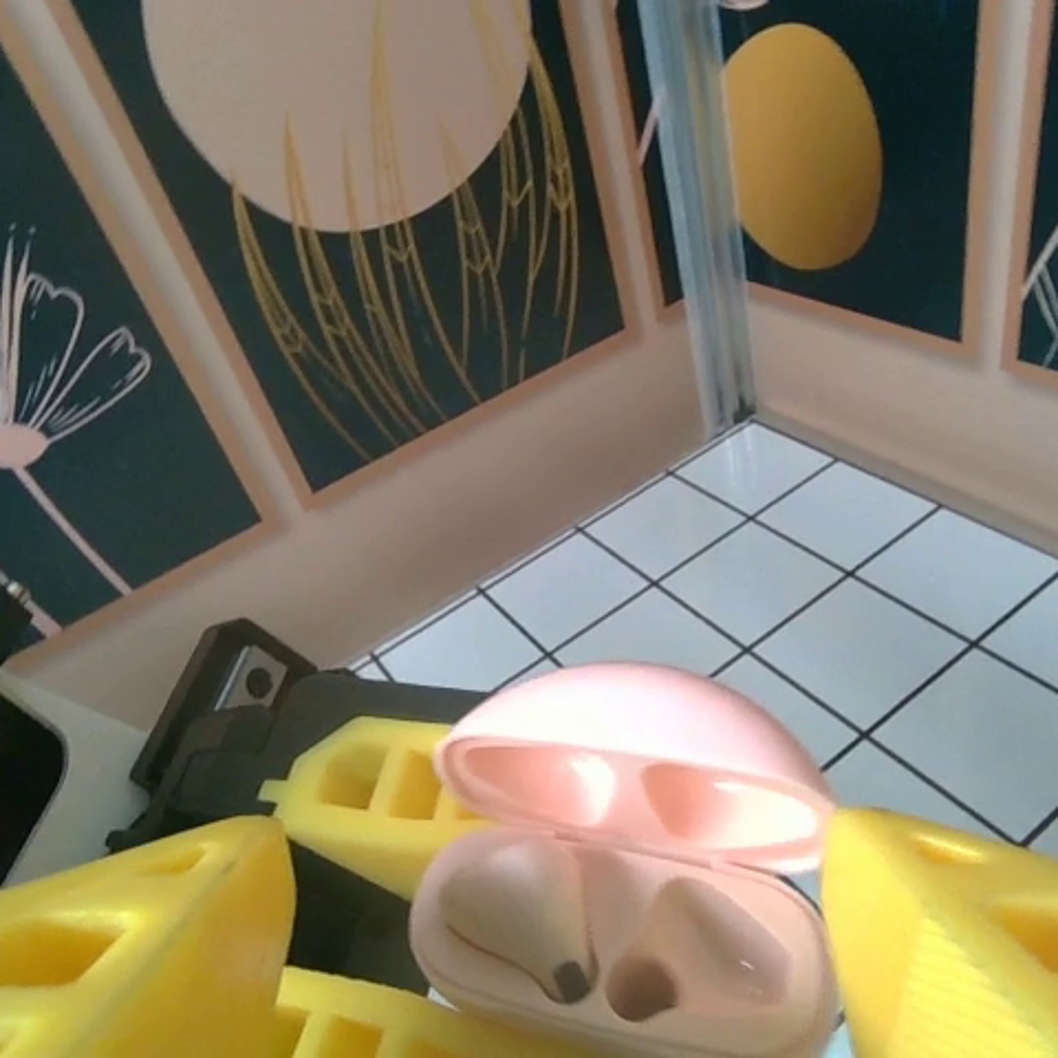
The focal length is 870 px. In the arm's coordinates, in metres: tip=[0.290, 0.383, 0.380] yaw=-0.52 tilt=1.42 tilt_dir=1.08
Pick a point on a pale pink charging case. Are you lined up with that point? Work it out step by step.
Pale pink charging case: at (638, 937)
Spot straight below the gripper: (572, 901)
Offset right in the image ≈ 0.006 m
Offset up in the image ≈ -0.005 m
Image right, in the arm's axes = (cos(yaw), sin(yaw)) = (cos(-0.52), sin(-0.52)) = (0.868, -0.497)
Image up, in the arm's axes = (-sin(yaw), cos(yaw)) = (0.497, 0.868)
Move = offset right * image right + offset up * image up = 0.006 * (0.868, -0.497) + (-0.005) * (0.497, 0.868) = (0.003, -0.007) m
Goal = tip + move = (0.290, 0.383) + (0.003, -0.007) = (0.293, 0.376) m
Length of the move = sqrt(0.003^2 + (-0.007)^2) = 0.008 m
Lined up (within 0.02 m)? 0.008 < 0.02, so yes
